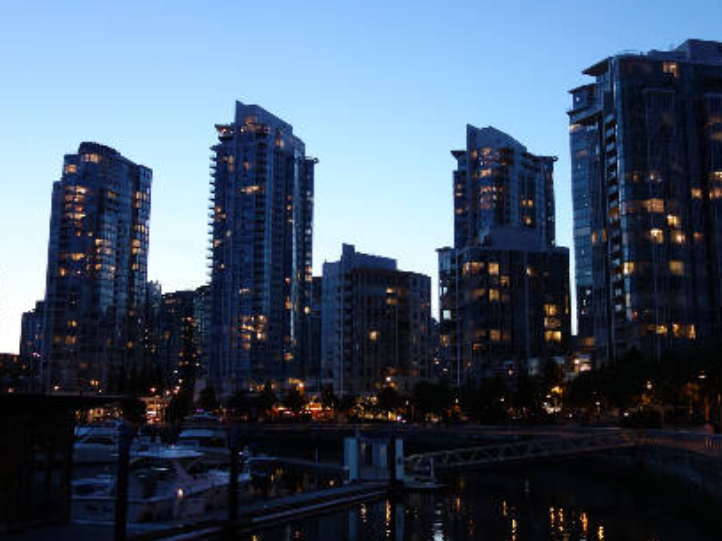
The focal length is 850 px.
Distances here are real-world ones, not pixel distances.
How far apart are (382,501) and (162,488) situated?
1893cm

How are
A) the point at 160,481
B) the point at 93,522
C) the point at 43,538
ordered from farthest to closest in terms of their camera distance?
the point at 160,481 → the point at 93,522 → the point at 43,538

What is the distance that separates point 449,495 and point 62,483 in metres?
33.9

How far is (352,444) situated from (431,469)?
6907 millimetres

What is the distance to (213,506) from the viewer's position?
166 feet

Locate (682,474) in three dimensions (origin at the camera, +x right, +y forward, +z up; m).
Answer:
(23.33, 61.59, -14.84)

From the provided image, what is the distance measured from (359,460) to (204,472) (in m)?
19.3

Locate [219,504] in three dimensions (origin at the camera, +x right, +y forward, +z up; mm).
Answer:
(-8486, 51310, -14030)

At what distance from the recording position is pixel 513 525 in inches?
1851

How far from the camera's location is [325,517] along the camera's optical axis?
4909 centimetres

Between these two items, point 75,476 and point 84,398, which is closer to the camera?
point 84,398

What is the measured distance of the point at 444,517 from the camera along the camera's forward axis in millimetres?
50641

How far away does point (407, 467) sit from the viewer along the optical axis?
71617mm

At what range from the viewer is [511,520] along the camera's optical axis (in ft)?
162

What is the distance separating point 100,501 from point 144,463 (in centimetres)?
1097

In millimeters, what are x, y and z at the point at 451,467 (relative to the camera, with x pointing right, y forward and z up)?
(8063, 75855, -17546)

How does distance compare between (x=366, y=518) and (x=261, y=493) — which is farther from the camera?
(x=261, y=493)

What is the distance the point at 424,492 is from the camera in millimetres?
65161

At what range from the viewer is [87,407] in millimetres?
37097

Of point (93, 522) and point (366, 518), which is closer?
point (93, 522)

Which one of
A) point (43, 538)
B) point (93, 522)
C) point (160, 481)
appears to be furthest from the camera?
point (160, 481)

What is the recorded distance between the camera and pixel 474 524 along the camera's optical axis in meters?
47.5

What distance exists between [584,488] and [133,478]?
4027 cm
